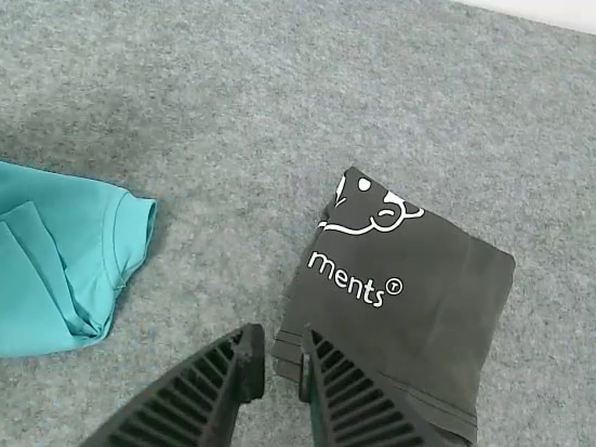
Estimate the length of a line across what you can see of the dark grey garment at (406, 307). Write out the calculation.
Real size: about 15.0 cm
Opposite edges: (300, 265), (490, 340)
Size in pixels = sqrt((490 - 300)^2 + (340 - 265)^2) = 204 px
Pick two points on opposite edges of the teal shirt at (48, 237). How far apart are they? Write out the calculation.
Real size: about 11.9 cm
Opposite edges: (48, 172), (48, 352)
Size in pixels = 352 - 172 = 180 px
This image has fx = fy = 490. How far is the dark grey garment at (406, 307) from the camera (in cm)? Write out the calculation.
Distance = focal length * real size / size in pixels = 490 * 15.0 / 204 = 36.0 cm
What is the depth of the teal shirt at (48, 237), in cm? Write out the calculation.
Distance = focal length * real size / size in pixels = 490 * 11.9 / 180 = 32.4 cm
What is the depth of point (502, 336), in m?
0.390
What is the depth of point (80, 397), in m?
0.303
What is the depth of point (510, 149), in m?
0.457
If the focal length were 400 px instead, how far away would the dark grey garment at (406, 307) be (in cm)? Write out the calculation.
Distance = focal length * real size / size in pixels = 400 * 15.0 / 204 = 29.4 cm
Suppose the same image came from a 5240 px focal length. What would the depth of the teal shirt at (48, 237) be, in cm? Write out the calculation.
Distance = focal length * real size / size in pixels = 5240 * 11.9 / 180 = 346.4 cm
